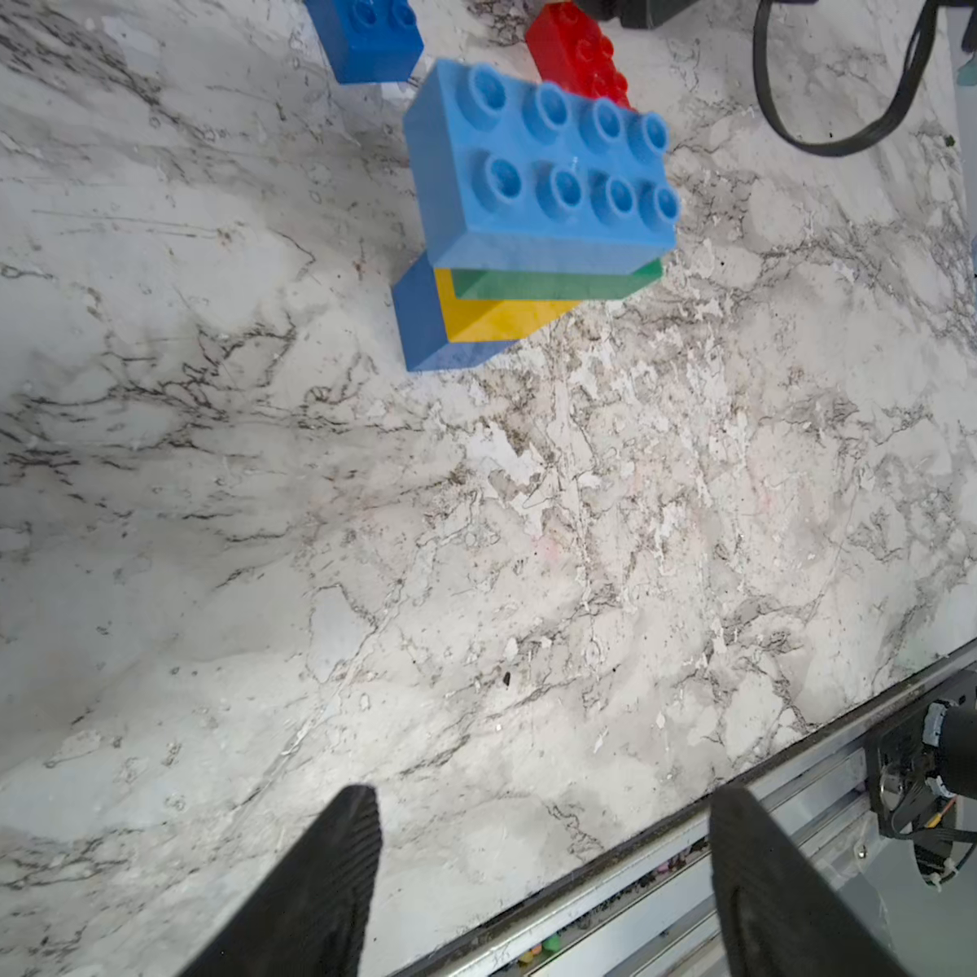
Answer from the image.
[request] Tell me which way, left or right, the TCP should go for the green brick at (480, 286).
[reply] left
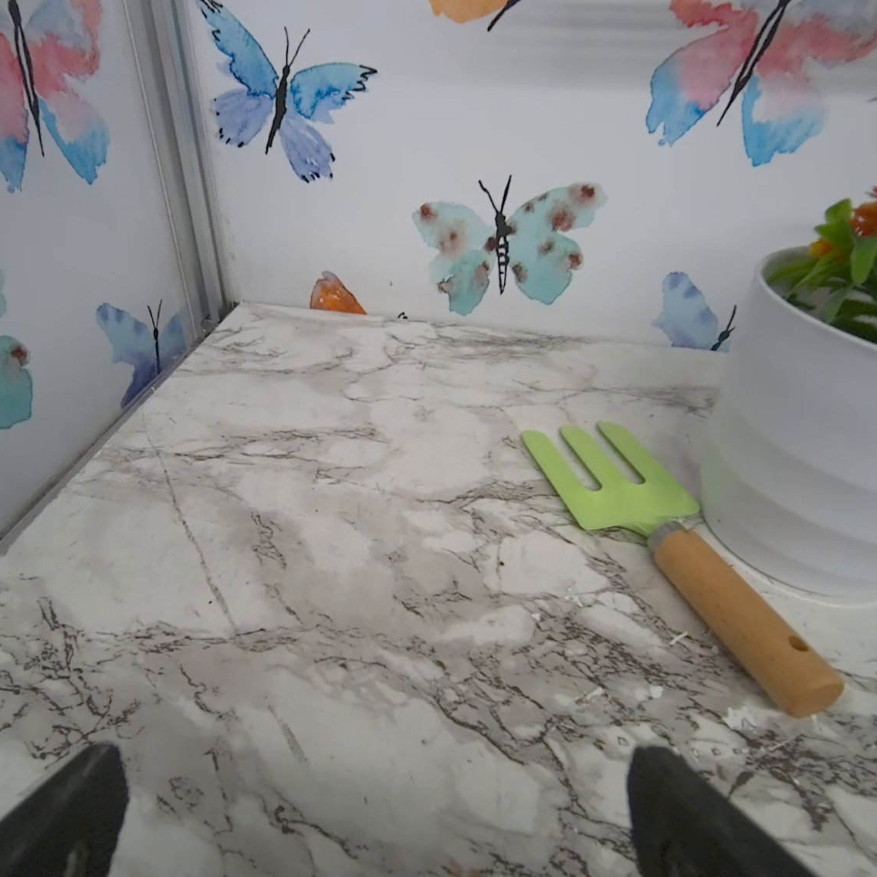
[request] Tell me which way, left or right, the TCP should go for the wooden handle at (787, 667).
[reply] right
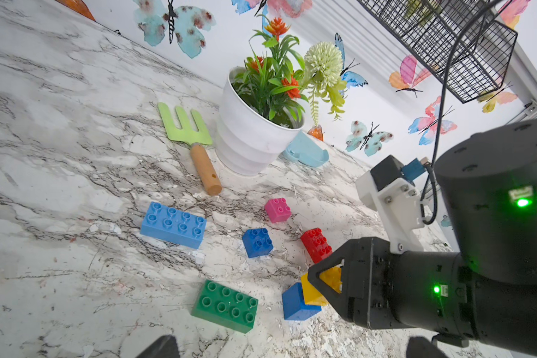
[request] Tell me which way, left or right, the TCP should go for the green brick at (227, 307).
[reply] left
